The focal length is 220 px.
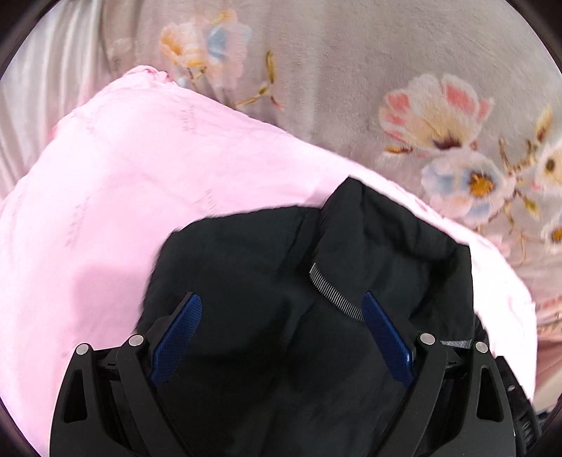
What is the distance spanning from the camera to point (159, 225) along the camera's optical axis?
25.5 cm

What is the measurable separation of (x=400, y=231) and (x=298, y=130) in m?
0.277

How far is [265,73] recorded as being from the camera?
1.053 feet

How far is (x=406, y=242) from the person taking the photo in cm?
26.6

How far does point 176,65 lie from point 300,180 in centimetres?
43.7

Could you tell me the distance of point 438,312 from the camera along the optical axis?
214 mm

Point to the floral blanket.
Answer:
(351, 52)

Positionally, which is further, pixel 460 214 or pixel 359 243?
pixel 460 214

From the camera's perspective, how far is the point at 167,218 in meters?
0.263

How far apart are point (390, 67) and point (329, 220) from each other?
0.261 m

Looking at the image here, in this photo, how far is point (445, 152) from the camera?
0.287 meters

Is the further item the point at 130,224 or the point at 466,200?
the point at 466,200

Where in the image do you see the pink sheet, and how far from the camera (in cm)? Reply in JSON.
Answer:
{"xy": [123, 175], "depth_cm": 26.7}

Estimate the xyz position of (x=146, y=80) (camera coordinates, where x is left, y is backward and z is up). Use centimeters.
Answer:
(34.2, -36.2, 39.4)

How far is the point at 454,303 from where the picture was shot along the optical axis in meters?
0.206

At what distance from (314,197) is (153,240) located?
0.236 m

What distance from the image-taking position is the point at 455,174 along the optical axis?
0.307 meters

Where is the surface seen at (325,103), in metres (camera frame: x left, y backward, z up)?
(-0.077, -0.330, 0.235)

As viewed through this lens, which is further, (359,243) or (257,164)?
(257,164)
